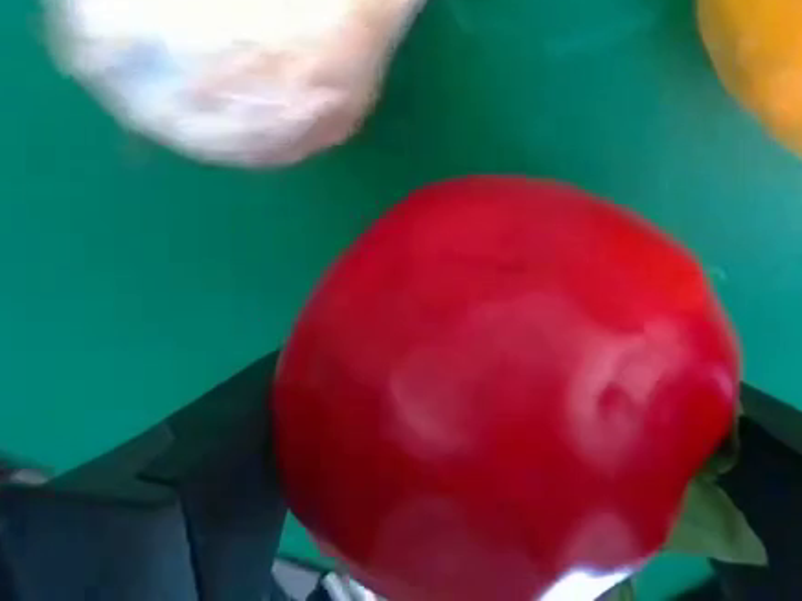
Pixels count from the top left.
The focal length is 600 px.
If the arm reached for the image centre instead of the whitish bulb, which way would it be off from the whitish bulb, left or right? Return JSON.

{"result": "right"}

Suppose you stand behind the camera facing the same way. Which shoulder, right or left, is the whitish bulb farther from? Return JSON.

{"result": "right"}

